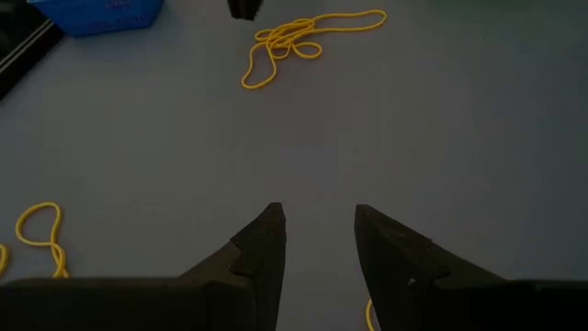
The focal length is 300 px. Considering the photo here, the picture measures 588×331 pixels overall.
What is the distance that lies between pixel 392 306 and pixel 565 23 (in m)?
0.401

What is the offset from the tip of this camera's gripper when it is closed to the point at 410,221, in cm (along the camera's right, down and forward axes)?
(6.6, 1.6, 9.0)

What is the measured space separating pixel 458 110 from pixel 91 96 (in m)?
0.384

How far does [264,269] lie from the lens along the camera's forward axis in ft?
0.218

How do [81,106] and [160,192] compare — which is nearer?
[160,192]

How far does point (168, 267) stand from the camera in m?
0.199

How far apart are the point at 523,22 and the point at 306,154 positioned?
11.64 inches

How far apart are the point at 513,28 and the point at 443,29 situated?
71 millimetres

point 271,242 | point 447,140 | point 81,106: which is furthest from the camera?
point 81,106

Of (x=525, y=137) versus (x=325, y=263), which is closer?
(x=325, y=263)

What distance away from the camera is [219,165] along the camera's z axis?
25.0cm

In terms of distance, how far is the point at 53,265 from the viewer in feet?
0.688

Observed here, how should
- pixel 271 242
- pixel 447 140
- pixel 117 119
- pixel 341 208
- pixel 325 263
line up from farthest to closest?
1. pixel 117 119
2. pixel 447 140
3. pixel 341 208
4. pixel 325 263
5. pixel 271 242

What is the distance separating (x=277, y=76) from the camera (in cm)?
31.6

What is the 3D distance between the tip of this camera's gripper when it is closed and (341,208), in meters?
0.105

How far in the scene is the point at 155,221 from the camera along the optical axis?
0.223 meters

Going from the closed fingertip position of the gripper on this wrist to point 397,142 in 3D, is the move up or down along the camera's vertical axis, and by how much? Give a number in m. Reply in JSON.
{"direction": "up", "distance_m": 0.041}

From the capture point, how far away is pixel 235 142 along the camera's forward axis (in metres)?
0.263

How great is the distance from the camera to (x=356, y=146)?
0.802 ft

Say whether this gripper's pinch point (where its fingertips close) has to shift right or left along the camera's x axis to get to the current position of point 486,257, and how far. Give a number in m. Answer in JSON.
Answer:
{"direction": "right", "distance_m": 0.105}

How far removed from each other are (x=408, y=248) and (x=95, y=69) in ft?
1.424

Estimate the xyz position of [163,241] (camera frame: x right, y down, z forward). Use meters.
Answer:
(-0.095, 0.052, 0.212)

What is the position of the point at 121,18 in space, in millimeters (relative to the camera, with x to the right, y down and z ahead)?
(-241, -206, 406)

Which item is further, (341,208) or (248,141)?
(248,141)

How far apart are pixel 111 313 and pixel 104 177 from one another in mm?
264

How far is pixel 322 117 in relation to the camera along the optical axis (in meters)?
0.271

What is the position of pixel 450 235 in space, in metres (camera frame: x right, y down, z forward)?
(0.099, 0.043, 0.190)
